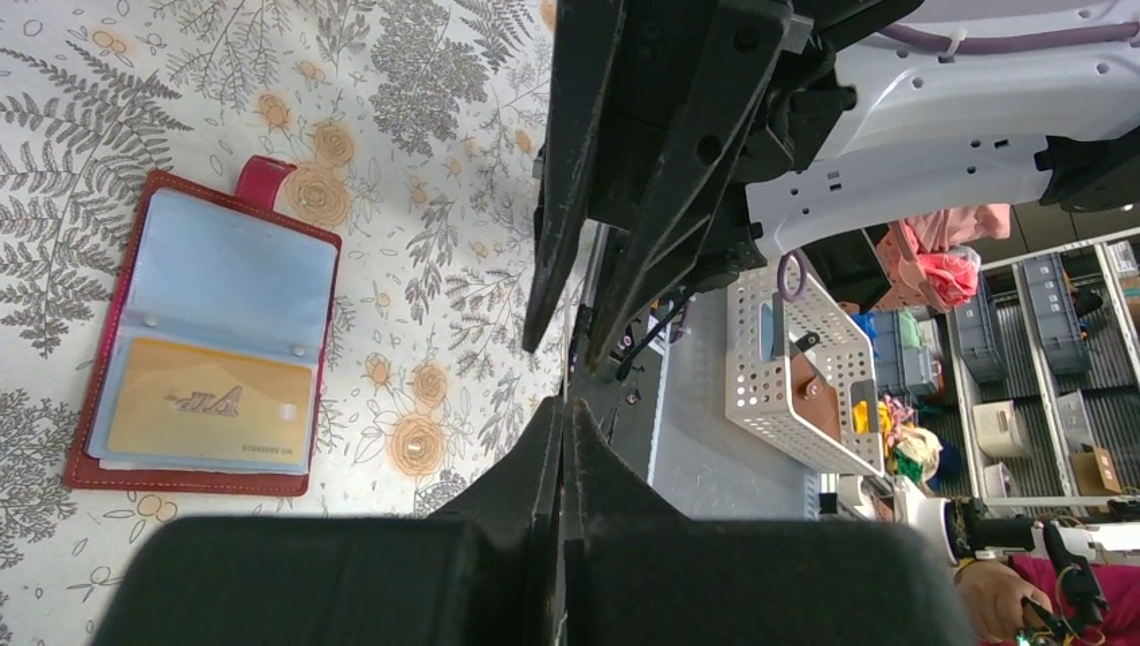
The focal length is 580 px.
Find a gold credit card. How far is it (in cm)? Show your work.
Location: (211, 404)
Endpoints: (207, 459), (215, 352)
Size in pixels = √((215 - 207)² + (459 - 352)²) = 107 px
Real size ≈ 5.4 cm
Depth = focal length × real size / size in pixels = 580 × 5.4 / 107 = 29.3 cm
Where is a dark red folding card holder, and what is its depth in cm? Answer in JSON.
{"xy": [85, 477], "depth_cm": 25.1}
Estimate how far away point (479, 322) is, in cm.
43.9
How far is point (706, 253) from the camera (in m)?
0.483
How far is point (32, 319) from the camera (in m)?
0.253
